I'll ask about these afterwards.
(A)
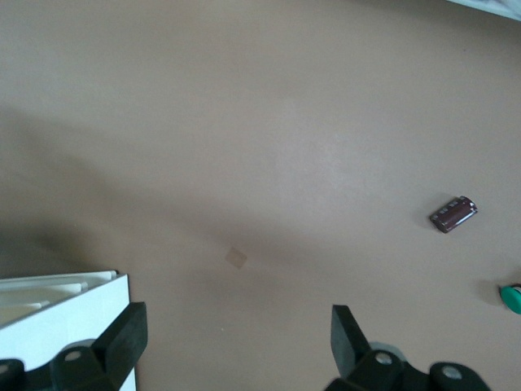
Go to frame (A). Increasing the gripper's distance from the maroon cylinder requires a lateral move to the left.
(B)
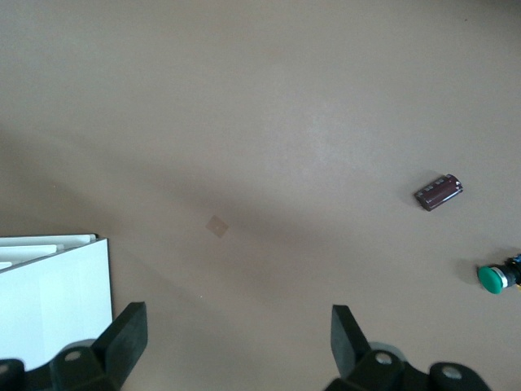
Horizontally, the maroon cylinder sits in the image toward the right.
